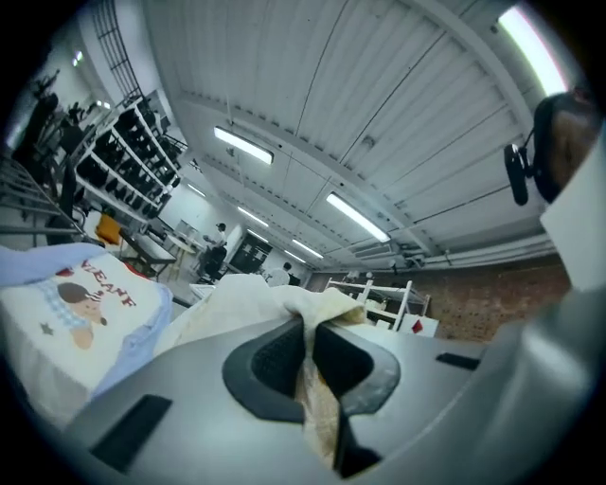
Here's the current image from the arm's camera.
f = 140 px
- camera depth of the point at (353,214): 2.1 m.
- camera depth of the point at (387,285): 3.1 m.
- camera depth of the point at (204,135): 2.5 m.
